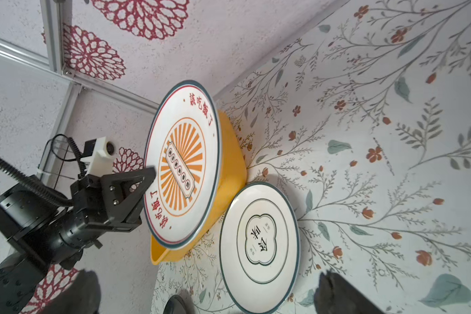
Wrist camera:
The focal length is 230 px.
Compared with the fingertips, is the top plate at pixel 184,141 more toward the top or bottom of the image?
Top.
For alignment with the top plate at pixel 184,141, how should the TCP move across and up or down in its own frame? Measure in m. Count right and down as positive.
[-0.032, 0.024]
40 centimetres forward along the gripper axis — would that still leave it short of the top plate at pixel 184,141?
No.
